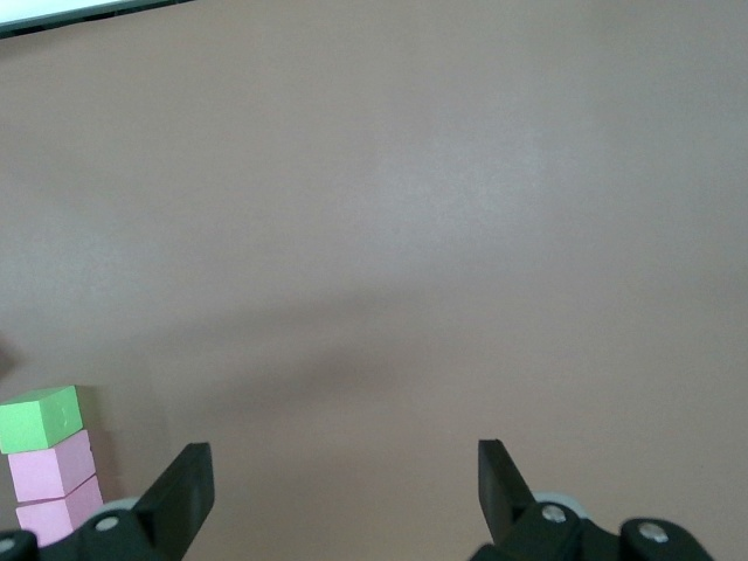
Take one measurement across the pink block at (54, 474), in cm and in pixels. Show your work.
True size ≈ 6.1 cm
Opposite edges: (46, 449), (62, 496)
Apparent size = sqrt((62 - 46)^2 + (496 - 449)^2) = 50 px
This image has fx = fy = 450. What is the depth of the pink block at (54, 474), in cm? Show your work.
Depth = focal length * true size / apparent size = 450 * 6.1 / 50 = 54.9 cm
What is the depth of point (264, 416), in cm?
59.4
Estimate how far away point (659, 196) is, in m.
0.547
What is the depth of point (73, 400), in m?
0.590
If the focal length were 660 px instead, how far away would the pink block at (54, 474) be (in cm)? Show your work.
Depth = focal length * true size / apparent size = 660 * 6.1 / 50 = 80.5 cm
